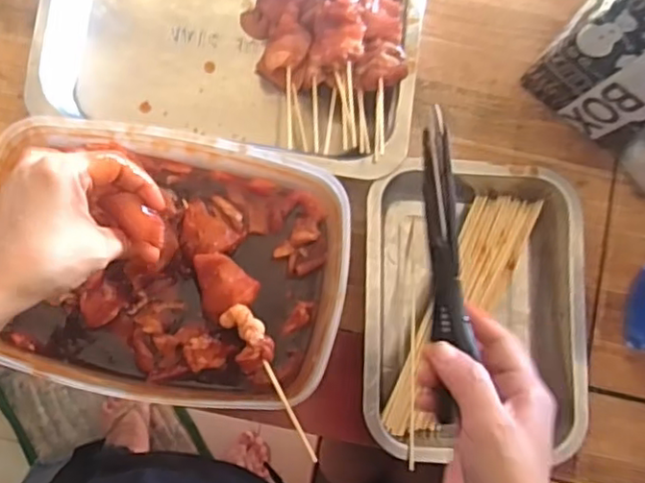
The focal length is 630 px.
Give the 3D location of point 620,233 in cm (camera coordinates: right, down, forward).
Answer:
(26.6, -0.4, 65.6)

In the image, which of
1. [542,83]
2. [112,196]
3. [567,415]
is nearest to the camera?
[112,196]

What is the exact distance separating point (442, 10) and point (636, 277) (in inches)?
12.29

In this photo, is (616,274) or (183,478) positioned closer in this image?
(183,478)

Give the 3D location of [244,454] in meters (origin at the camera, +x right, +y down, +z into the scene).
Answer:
(-0.166, 0.440, 1.275)

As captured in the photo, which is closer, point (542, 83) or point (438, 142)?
point (438, 142)

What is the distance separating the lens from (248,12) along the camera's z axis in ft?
2.04

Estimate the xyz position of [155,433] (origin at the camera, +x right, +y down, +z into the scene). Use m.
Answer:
(-0.349, 0.399, 1.252)

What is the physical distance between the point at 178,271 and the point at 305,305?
107mm

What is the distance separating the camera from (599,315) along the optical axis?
2.095 ft

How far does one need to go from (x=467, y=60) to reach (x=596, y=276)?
0.23 meters

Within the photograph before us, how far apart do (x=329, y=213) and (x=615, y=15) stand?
0.26 m

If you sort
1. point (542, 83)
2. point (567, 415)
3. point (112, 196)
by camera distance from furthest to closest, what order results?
point (542, 83), point (567, 415), point (112, 196)

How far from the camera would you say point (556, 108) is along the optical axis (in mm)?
660

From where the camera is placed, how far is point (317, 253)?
0.53 m

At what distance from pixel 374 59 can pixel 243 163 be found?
16.1 cm

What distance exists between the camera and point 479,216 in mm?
617

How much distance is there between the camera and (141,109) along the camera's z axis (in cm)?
57.8

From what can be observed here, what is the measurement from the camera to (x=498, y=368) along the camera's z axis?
41.1 cm

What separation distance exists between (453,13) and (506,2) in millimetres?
52

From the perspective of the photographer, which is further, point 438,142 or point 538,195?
point 538,195

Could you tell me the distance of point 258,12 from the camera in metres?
0.62

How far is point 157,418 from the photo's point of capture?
125.5 cm
